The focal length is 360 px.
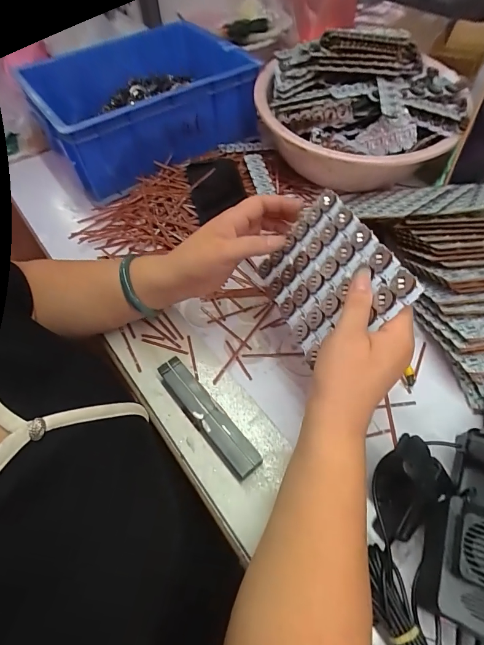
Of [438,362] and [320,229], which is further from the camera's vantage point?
[438,362]

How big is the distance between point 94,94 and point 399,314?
718 mm

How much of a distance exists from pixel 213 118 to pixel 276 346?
0.46 metres

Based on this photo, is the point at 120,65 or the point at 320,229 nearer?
the point at 320,229

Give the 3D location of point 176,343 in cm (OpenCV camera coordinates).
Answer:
(-7.7, 2.5, 42.1)

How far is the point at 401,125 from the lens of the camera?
0.47 metres

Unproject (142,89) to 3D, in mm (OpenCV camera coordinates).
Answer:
(-180, -423, 648)

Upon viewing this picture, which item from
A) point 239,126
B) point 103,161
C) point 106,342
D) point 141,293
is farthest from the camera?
point 239,126

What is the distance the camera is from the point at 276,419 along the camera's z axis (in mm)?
362

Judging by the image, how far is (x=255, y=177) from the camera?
59.4 centimetres

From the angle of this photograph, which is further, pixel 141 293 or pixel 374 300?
pixel 141 293

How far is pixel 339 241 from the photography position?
1.050 feet

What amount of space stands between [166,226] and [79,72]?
0.46 metres

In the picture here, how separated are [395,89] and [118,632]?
1.983ft

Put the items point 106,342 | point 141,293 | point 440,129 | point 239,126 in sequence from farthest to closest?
point 239,126 > point 440,129 > point 106,342 > point 141,293

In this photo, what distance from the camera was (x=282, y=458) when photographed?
34.2cm

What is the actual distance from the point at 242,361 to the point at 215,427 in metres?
0.10

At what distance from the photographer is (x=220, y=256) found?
0.34 metres

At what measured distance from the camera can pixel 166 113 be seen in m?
0.55

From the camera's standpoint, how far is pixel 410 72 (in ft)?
1.70

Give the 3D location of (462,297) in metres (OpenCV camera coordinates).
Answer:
(0.239, -0.028, 0.387)

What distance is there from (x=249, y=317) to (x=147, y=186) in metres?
0.30

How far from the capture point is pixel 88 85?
0.70m
